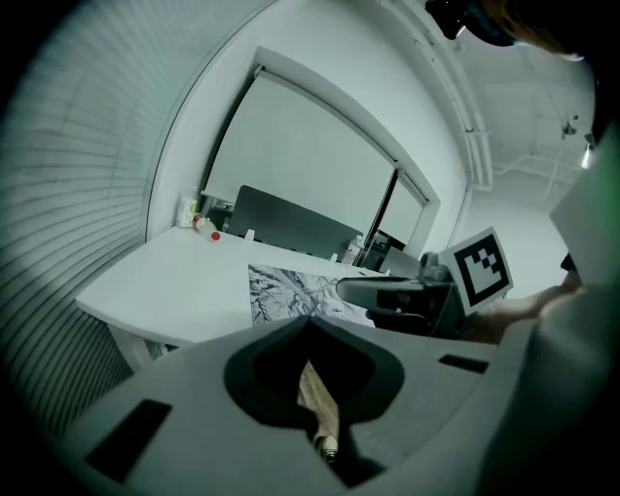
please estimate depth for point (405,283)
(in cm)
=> 14.3
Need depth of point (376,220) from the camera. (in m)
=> 1.368
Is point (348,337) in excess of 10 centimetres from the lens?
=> no
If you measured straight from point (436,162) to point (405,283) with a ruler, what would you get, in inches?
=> 76.1
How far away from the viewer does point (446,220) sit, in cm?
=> 168.2
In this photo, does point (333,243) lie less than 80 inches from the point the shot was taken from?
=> yes
